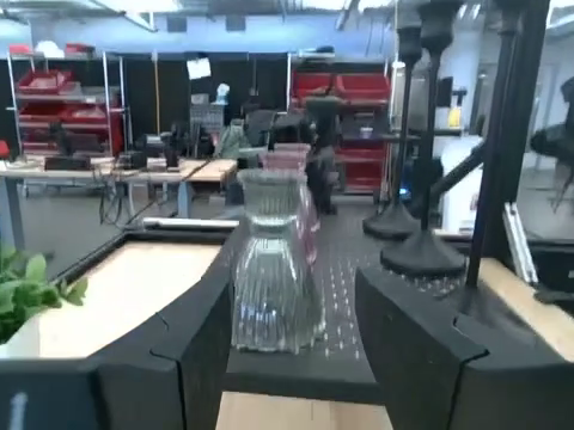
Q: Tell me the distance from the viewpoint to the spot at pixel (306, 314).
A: 223 mm
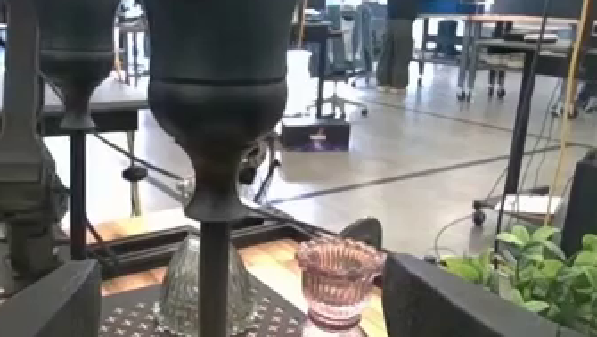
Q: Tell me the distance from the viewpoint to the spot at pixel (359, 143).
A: 4935 mm
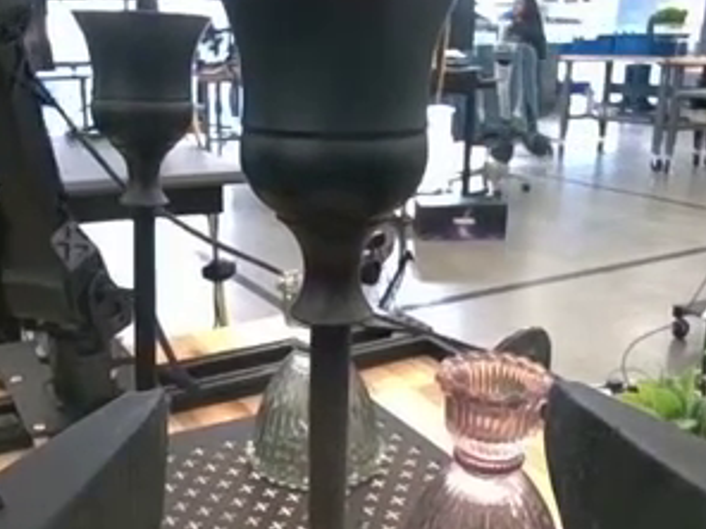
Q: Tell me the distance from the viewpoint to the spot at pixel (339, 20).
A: 87 mm
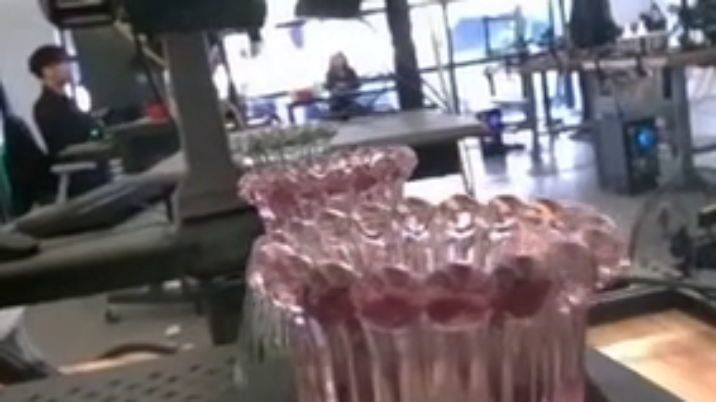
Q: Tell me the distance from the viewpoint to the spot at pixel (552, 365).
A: 84 mm
